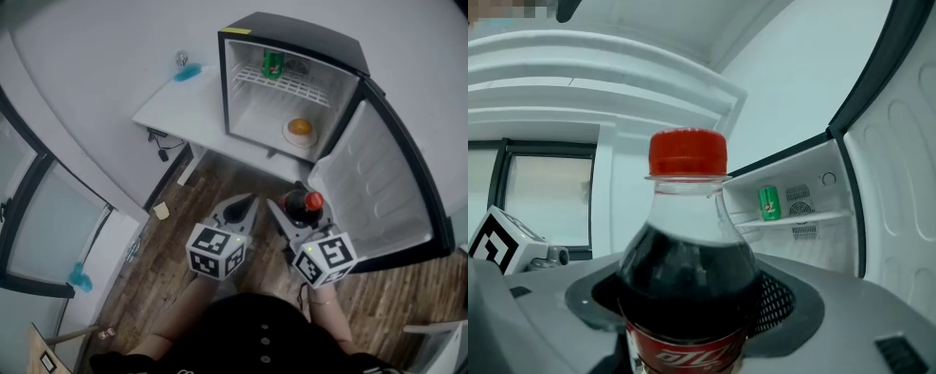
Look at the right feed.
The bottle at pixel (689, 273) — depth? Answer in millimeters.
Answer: 63 mm.
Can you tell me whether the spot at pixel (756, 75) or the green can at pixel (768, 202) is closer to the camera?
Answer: The green can at pixel (768, 202).
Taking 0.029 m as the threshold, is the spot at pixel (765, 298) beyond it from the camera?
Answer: Yes.
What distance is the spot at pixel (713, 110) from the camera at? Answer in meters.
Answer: 1.198 m.
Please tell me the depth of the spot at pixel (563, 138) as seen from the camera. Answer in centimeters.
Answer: 83.6 cm.
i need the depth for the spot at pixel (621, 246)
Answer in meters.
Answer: 0.789 m.
